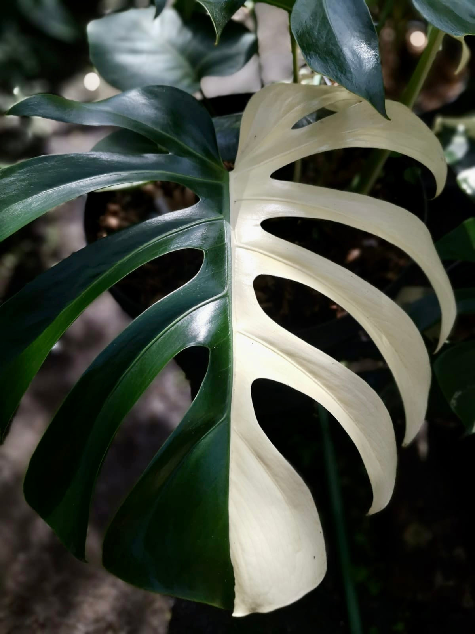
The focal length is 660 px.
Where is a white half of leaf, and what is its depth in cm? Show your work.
Pixel: (294, 362)
Edge pixels: (282, 605), (339, 88)
Size in pixels = √((339 − 282)² + (605 − 88)²) = 520 px
Actual size ≈ 32.2 cm
Depth = focal length × actual size ÷ size in pixels = 660 × 32.2 ÷ 520 = 40.9 cm
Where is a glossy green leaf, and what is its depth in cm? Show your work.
Pixel: (164, 49)
Edge pixels: (90, 46), (256, 50)
Size in pixels = √((256 − 90)² + (50 − 46)²) = 166 px
Actual size ≈ 14.8 cm
Depth = focal length × actual size ÷ size in pixels = 660 × 14.8 ÷ 166 = 58.8 cm
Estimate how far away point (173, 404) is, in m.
0.778
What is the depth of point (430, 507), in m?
0.698
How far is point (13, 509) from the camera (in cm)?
72.2
